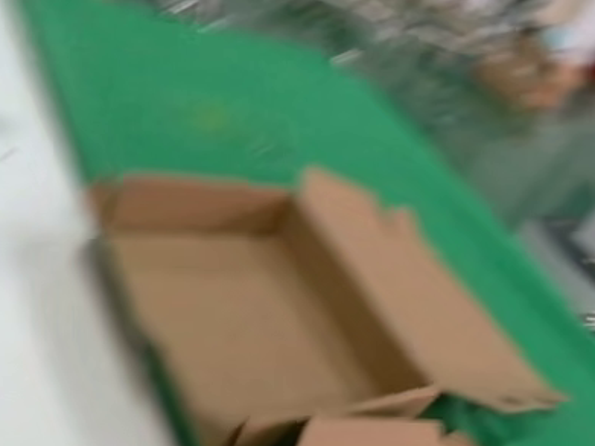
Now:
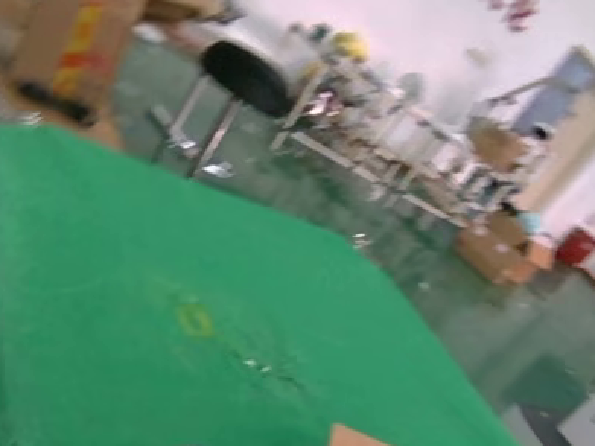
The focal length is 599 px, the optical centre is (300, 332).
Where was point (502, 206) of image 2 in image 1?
[523, 24]
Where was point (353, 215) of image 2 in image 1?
[360, 58]
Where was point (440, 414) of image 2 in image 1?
[416, 181]
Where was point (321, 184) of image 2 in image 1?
[325, 31]
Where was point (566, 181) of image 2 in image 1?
out of view
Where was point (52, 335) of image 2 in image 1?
[112, 129]
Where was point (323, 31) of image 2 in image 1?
out of view
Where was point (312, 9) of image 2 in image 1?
out of view
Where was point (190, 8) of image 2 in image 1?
out of view
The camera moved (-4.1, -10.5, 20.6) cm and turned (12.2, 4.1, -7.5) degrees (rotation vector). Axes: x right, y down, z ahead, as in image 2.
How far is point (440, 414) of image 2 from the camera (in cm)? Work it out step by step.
Same point in image 1: (416, 181)
Lens distortion: small
Without the rotation = (416, 181) rotated by (-12.2, -4.1, 7.5) degrees = (379, 325)
Parallax in y = 325 − 414 = -89 px
Pixels from centre = 325 − 332 = -7 px
Depth = (focal length × move down − pixels from centre × move ahead) / parallax = (599 × (-10.5) − (-7) × 20.6) / (-89) = (-6289.5 − (-144.2)) / (-89) = -6145.3 / (-89) = 69.0 cm
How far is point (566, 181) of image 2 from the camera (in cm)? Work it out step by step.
Same point in image 1: out of view, so can't triangulate
Depth by eye ≈ 634.7 cm
